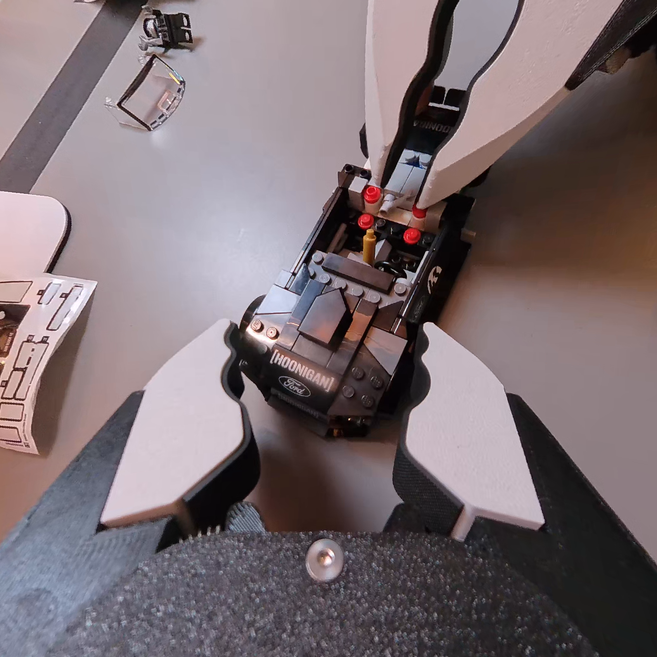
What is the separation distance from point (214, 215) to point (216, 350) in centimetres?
12.5

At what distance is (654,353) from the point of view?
12.8cm

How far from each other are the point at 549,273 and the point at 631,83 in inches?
4.73

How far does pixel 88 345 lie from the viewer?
18.2 centimetres

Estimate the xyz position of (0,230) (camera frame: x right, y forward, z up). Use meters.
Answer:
(-0.225, 0.221, 0.066)

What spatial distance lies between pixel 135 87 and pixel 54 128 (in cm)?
8.6

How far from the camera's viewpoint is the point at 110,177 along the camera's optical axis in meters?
0.22

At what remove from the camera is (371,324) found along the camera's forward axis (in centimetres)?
12.7

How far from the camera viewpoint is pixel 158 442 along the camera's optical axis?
7.1cm

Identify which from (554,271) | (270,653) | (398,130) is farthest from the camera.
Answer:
(554,271)

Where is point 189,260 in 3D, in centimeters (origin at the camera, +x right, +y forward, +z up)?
(-8.2, 18.9, 4.0)

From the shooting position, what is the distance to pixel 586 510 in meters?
0.06

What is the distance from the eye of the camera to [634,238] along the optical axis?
0.14 meters

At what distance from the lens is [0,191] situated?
9.24 inches

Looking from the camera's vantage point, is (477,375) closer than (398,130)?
Yes

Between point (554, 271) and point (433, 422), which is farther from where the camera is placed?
point (554, 271)

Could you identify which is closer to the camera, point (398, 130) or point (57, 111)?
point (398, 130)

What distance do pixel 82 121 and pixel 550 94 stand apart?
30.8cm

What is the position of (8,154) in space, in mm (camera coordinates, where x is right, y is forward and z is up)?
(-248, 254, 134)

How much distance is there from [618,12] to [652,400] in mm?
129

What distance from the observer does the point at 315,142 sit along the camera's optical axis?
0.655 feet

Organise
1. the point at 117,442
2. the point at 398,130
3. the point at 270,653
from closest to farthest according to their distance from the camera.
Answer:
the point at 270,653, the point at 117,442, the point at 398,130

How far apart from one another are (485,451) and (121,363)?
0.603 ft
